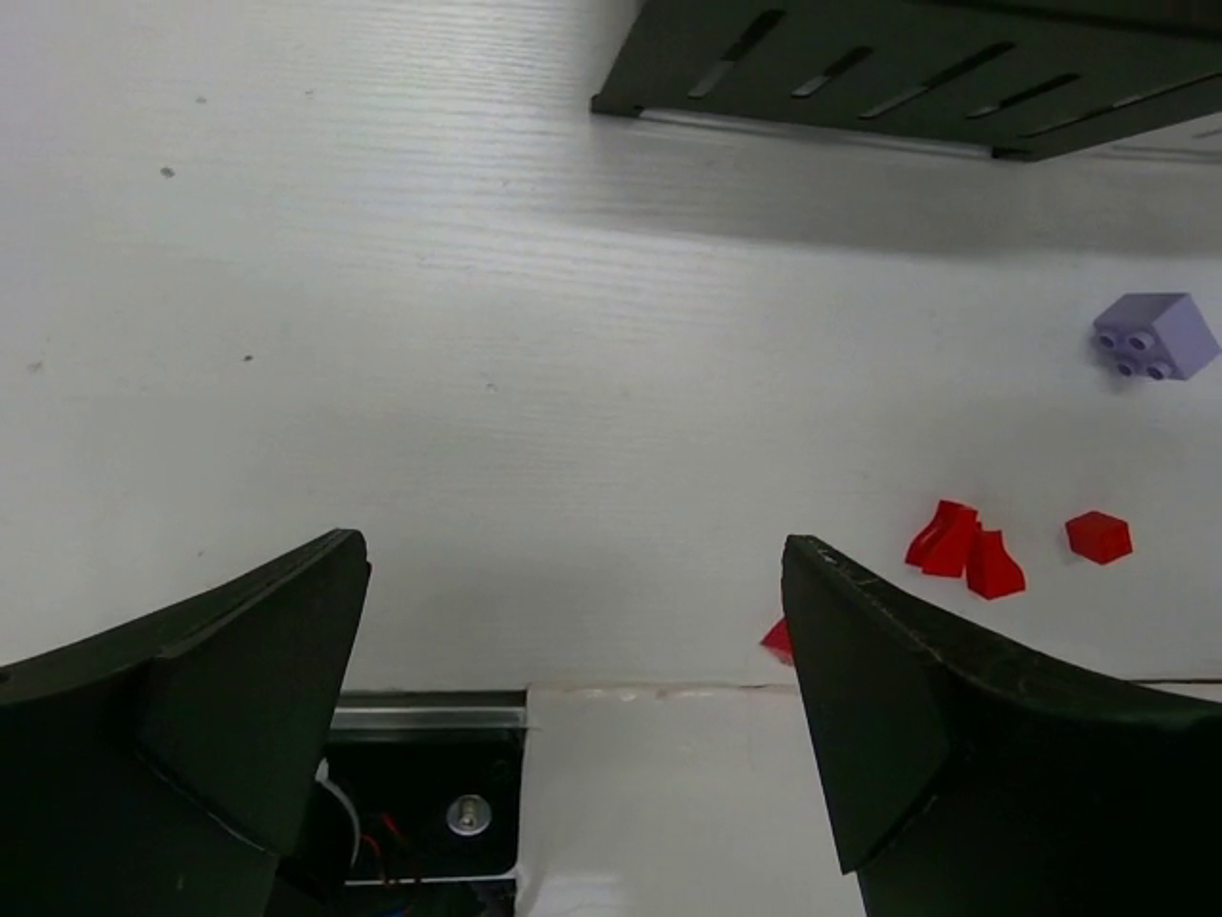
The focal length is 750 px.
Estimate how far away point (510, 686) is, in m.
0.33
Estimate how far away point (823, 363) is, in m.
0.32
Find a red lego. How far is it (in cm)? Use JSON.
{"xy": [1100, 535], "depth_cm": 33.2}
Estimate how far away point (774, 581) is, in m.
0.34
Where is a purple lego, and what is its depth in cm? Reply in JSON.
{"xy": [1156, 335], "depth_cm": 30.3}
